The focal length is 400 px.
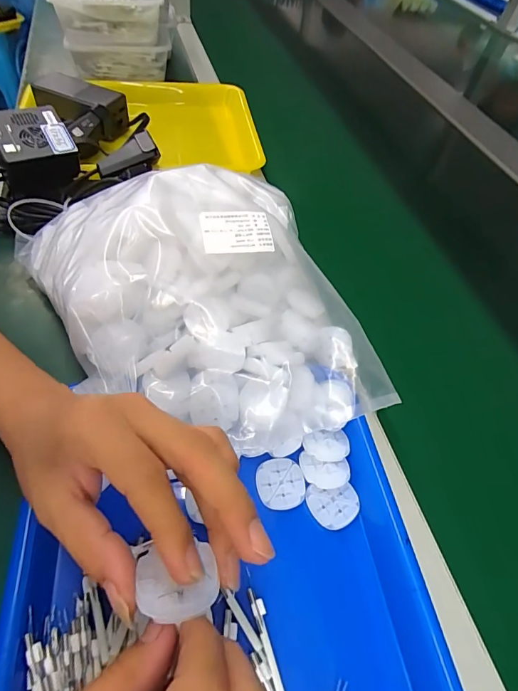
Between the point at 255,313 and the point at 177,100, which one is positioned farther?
the point at 177,100

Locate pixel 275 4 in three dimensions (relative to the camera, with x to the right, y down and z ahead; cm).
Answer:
(5.4, -114.3, 128.4)

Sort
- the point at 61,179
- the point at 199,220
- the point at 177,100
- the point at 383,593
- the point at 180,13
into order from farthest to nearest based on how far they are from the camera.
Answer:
the point at 180,13 > the point at 177,100 > the point at 61,179 > the point at 199,220 > the point at 383,593

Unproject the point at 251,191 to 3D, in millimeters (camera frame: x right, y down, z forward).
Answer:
(-8, -146, 371)

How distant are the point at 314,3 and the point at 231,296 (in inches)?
56.68

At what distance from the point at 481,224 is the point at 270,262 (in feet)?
2.097

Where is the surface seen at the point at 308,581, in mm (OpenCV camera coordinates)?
(32, 155, 276)

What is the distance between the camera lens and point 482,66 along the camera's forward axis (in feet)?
3.829

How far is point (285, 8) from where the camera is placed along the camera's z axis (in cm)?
126.9

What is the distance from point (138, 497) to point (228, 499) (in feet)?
0.119

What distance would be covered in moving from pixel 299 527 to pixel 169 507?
158 millimetres

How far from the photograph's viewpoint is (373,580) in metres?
0.281

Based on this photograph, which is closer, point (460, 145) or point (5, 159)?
point (5, 159)

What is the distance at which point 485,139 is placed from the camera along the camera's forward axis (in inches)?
34.82

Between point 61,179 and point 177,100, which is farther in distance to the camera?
point 177,100

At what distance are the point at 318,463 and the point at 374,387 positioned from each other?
7.2cm

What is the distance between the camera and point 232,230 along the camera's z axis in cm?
32.7

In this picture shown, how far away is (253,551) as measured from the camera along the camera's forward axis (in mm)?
158

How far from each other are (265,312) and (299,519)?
159 mm

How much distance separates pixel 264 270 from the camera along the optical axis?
14.43 inches

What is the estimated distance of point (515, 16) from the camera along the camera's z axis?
1025mm

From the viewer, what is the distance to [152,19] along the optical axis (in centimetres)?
58.3

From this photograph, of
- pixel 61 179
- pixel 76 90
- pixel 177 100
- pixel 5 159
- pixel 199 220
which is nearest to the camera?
pixel 199 220
